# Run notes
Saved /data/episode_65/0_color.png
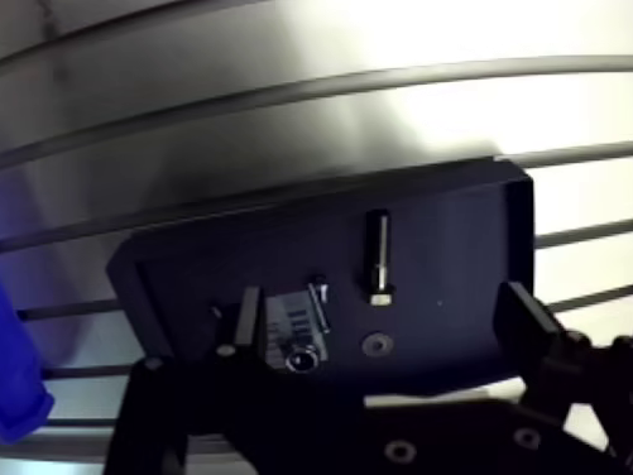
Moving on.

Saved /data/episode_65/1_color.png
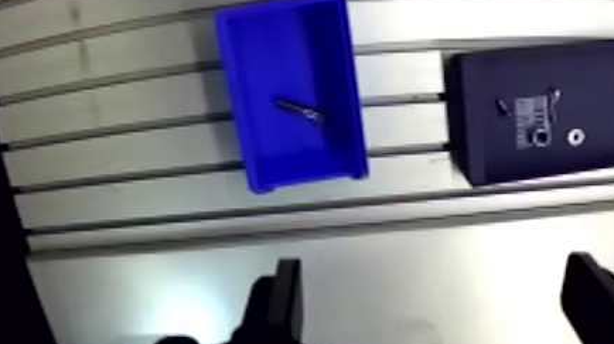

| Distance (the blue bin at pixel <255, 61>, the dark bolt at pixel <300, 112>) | 2.5 in. |
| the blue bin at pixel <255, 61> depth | 19.3 in. |
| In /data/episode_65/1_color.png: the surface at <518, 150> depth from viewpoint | 20.0 in. |
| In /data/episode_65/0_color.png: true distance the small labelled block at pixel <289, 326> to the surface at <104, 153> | 5.4 in. |
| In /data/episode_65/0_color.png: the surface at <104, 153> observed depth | 8.9 in. |
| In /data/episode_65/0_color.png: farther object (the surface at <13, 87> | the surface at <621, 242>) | The surface at <621, 242>. |
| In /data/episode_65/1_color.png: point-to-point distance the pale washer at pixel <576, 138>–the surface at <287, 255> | 12.5 in. |
